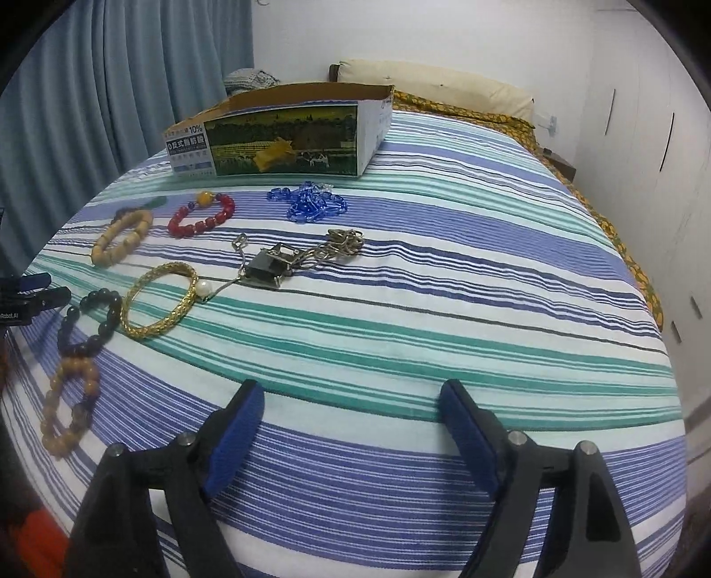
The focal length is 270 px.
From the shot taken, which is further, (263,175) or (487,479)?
(263,175)

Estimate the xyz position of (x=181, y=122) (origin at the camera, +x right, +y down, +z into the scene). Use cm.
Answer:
(-25.2, -27.6, 28.0)

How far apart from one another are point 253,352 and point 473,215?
0.207 metres

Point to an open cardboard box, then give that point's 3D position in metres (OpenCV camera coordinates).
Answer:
(285, 138), at (-0.068, -0.177, 0.242)

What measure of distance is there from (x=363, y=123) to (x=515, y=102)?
2323mm

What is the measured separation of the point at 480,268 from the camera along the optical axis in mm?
170

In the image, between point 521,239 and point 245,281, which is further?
point 521,239

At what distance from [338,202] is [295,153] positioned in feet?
0.302

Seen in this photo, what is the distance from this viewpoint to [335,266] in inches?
6.75

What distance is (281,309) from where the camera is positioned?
14.9 cm

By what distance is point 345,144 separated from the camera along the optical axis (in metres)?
0.238

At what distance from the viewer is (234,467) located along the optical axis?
0.248 feet

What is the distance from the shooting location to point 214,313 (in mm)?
148

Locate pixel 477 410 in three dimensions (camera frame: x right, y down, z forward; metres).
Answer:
(0.046, 0.037, 0.085)

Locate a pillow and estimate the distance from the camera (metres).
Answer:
[436, 85], 1.531 metres

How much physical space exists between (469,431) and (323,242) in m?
0.152

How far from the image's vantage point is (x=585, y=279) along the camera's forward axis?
0.164 metres

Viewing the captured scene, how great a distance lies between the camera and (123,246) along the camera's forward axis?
0.190m

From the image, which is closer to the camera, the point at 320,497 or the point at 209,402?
the point at 320,497

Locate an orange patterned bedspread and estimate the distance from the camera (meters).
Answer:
[489, 116], 1.534 meters
